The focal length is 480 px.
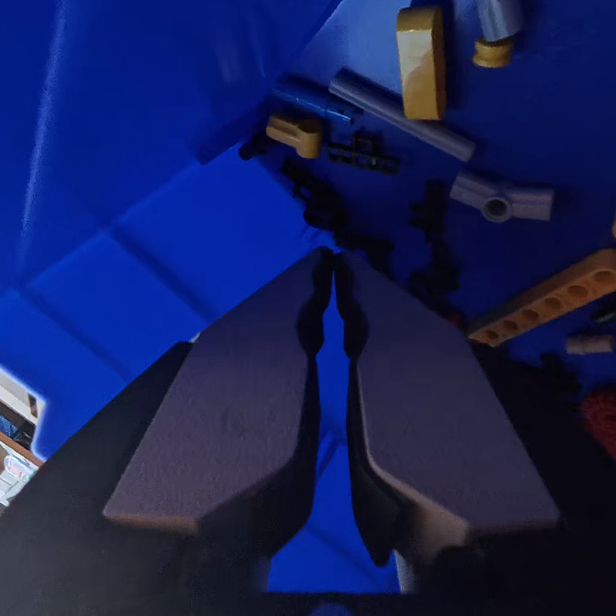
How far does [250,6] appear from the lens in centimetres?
7.6

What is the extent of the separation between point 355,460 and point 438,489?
13 mm

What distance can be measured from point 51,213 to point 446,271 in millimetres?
103

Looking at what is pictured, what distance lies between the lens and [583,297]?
0.119m

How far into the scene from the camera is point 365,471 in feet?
0.234

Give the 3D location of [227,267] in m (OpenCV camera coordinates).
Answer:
(-0.024, -0.012, 0.145)

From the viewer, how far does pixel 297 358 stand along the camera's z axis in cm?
9.2

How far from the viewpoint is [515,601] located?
0.180ft

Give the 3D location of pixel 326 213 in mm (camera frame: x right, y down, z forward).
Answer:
(6, -30, 152)

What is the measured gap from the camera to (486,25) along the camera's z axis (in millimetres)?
89

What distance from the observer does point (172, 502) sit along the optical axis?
0.224 feet

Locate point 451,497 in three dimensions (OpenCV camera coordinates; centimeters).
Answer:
(2.0, 2.6, 6.7)

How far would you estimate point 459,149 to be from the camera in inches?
4.40

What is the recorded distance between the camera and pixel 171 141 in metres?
0.108
